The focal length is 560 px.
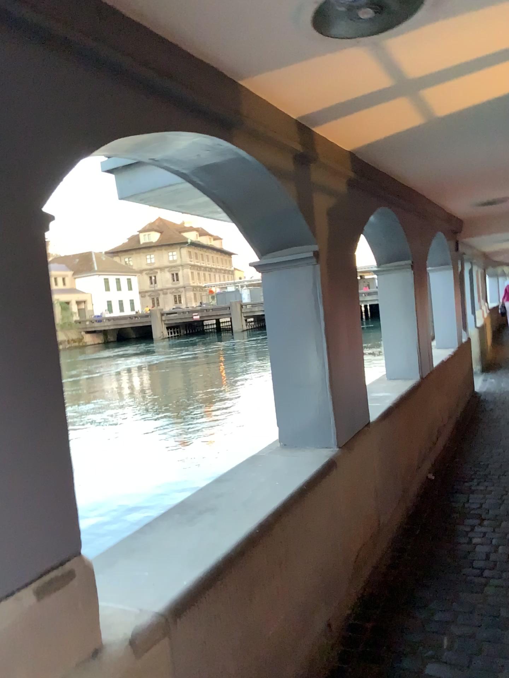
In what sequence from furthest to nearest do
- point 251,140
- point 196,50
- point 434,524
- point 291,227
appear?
point 434,524
point 291,227
point 251,140
point 196,50

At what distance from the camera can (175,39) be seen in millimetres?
1614

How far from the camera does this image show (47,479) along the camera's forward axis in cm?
118

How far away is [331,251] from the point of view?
2812mm

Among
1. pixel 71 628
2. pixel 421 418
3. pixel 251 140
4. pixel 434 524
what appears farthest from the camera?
pixel 421 418

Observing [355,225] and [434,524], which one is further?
[434,524]

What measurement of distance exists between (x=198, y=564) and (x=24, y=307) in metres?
0.88

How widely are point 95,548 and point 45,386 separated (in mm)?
721

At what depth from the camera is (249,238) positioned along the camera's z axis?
2666mm

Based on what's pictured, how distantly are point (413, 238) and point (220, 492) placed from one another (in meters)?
2.88

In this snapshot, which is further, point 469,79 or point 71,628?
point 469,79

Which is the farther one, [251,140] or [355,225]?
[355,225]

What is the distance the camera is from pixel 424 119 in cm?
259

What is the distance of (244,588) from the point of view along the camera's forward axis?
5.63ft

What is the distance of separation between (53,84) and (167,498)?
1471mm

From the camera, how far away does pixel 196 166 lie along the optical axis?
2.24 meters

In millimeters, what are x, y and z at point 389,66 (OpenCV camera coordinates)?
(478, -931, 1980)

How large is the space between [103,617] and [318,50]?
173 cm

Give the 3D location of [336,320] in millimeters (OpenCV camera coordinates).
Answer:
(410, -55, 2779)

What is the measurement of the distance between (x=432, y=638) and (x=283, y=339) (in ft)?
4.61

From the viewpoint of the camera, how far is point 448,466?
4.45 meters

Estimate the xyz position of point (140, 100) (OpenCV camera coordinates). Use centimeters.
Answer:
(-31, -63, 153)

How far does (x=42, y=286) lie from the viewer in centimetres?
119
